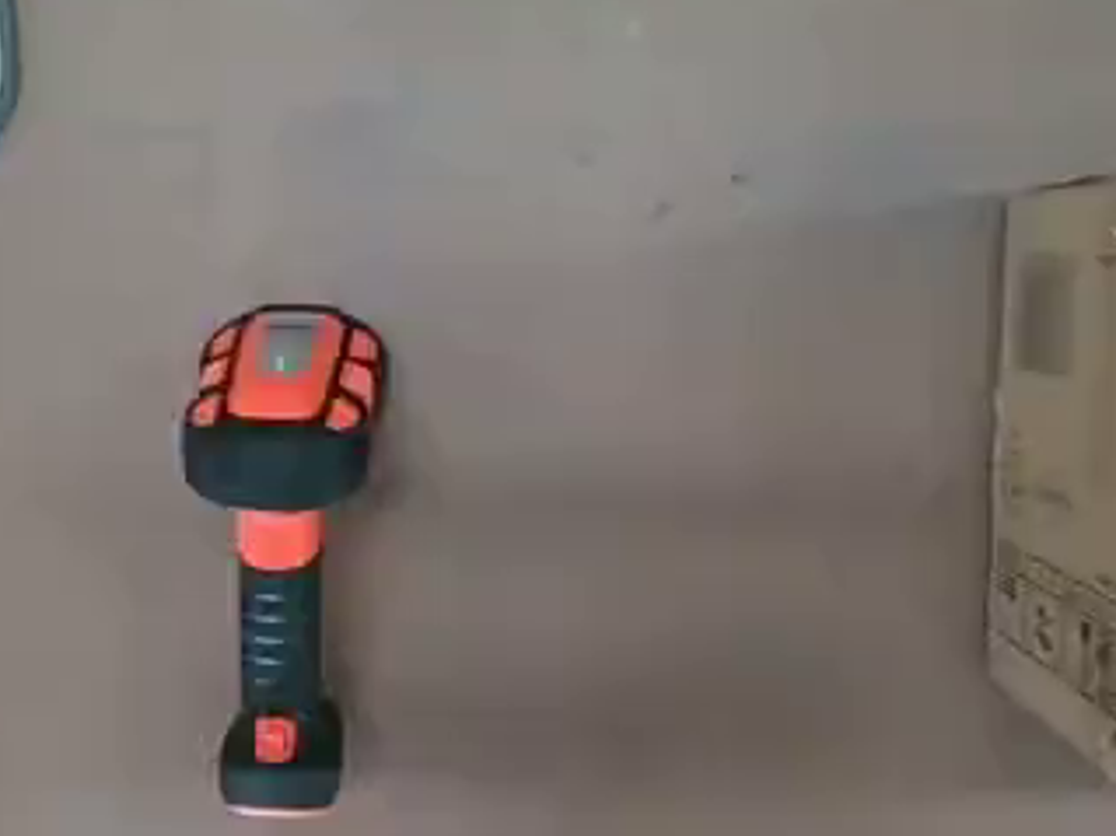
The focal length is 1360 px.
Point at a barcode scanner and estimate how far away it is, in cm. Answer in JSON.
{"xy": [281, 418], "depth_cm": 47.4}
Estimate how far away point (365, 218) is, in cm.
54.5
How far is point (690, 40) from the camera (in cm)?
52.3
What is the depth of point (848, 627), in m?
0.575
